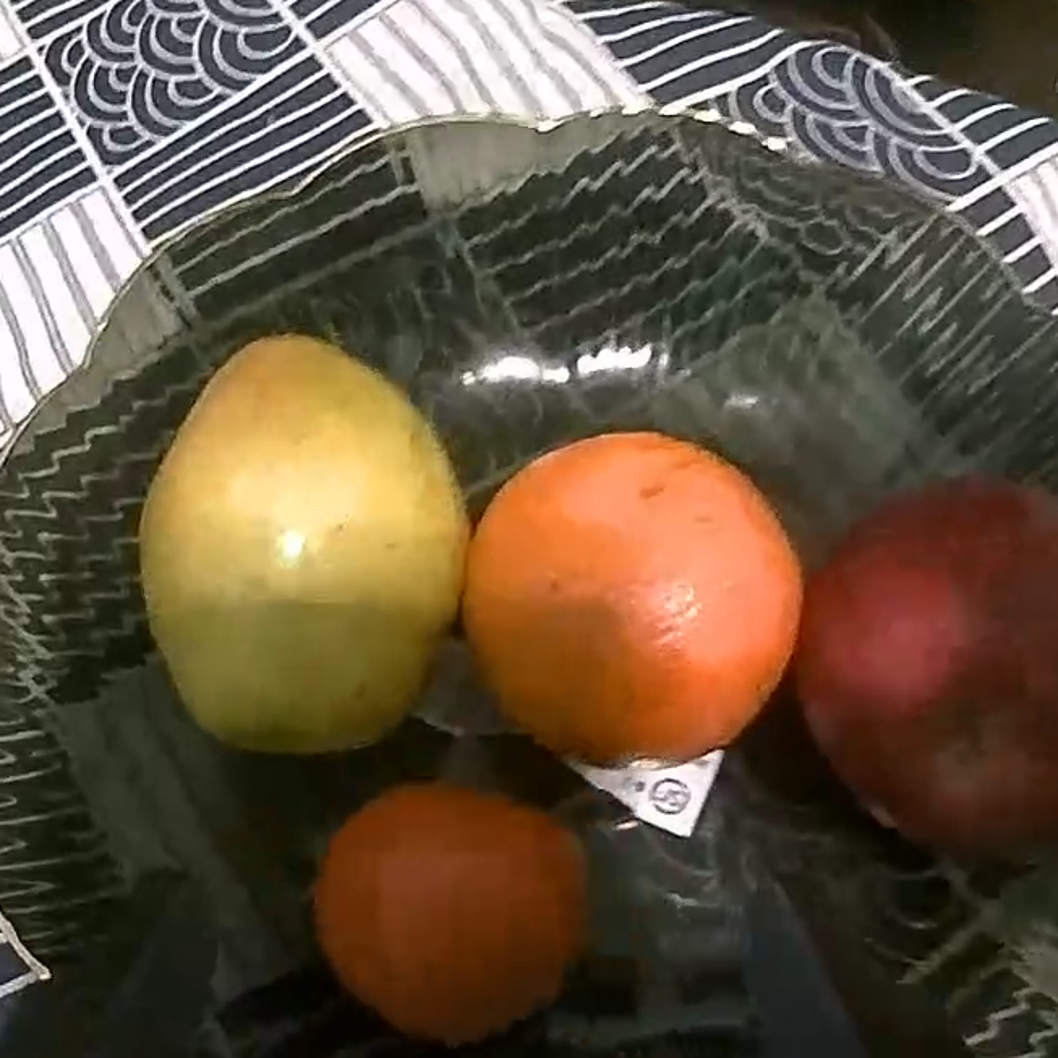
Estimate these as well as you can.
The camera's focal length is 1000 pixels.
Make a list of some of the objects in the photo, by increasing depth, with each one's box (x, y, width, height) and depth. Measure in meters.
- orange fruit: [313, 783, 274, 262]; 0.152 m
- yellow green pear: [139, 335, 329, 418]; 0.164 m
- orange fruit: [462, 433, 340, 332]; 0.165 m

